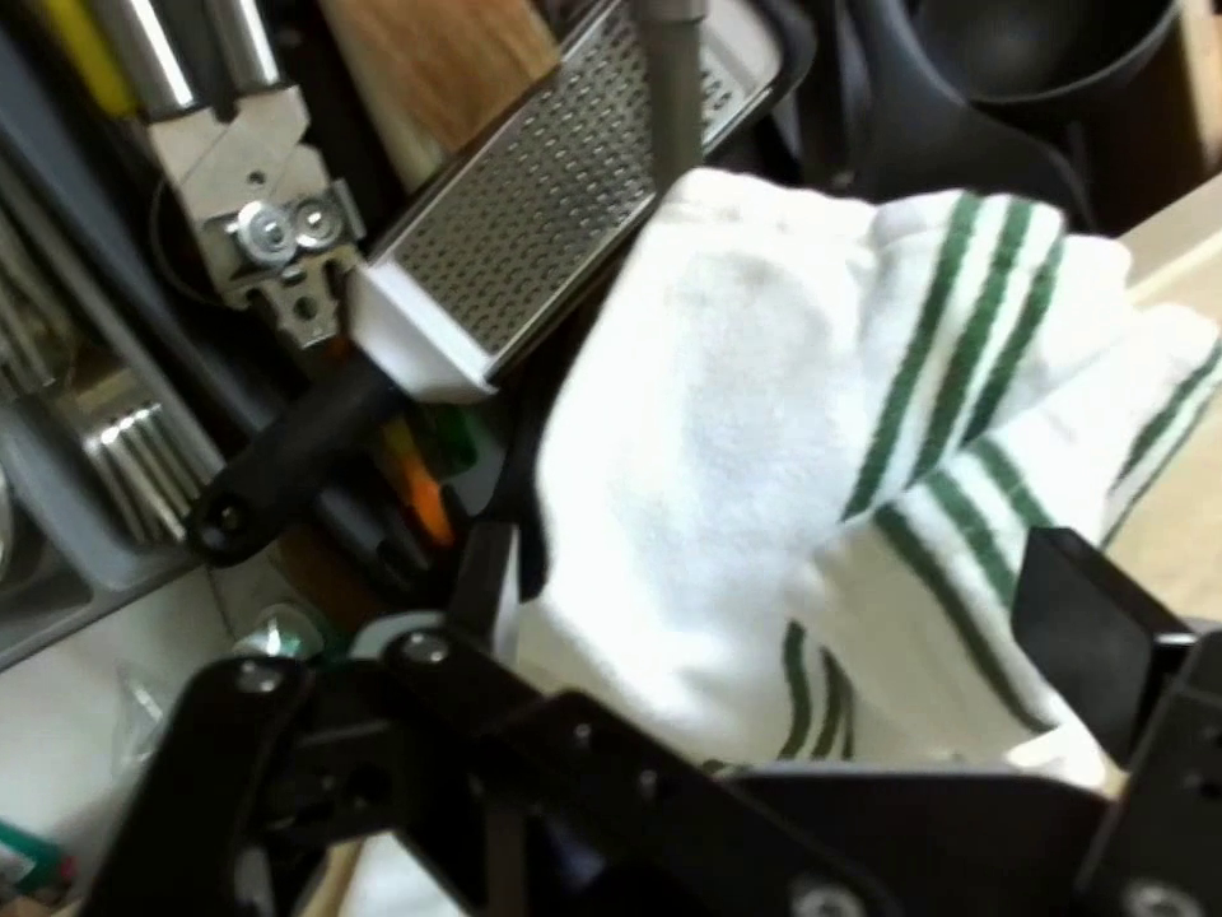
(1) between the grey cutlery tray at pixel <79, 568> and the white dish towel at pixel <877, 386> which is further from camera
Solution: The grey cutlery tray.
